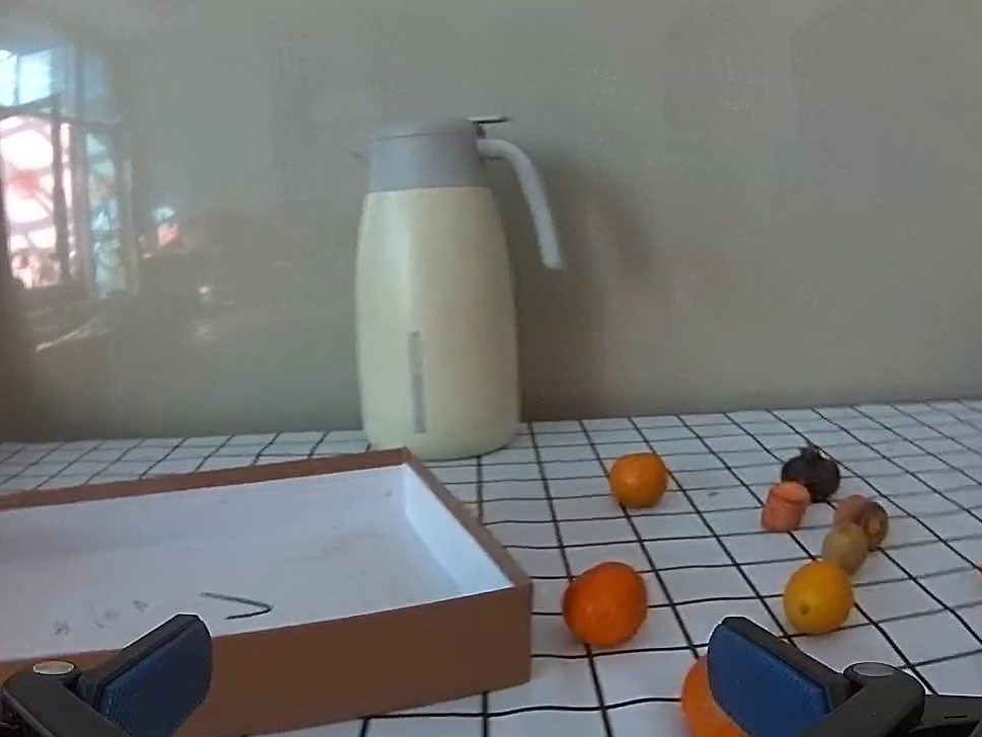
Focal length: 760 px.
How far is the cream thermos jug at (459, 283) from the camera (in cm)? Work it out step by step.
Real size ≈ 27.3 cm
Edge pixels: (459, 119), (459, 459)
Size in pixels = 459 - 119 = 340 px
Depth = focal length * real size / size in pixels = 760 * 27.3 / 340 = 61.0 cm
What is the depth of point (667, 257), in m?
0.705
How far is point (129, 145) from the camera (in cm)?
68.6
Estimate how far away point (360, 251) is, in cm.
60.3
